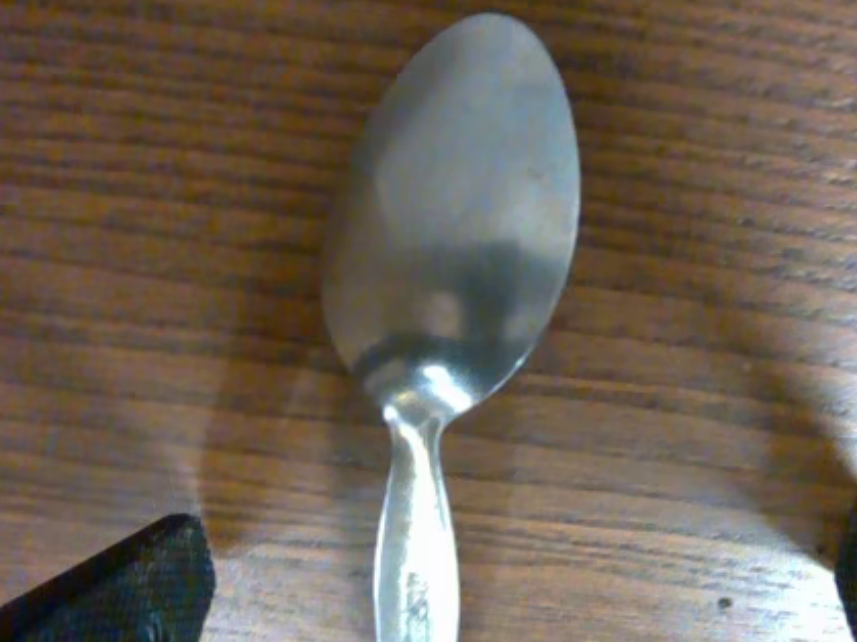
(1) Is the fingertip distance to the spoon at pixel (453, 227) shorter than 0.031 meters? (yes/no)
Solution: No
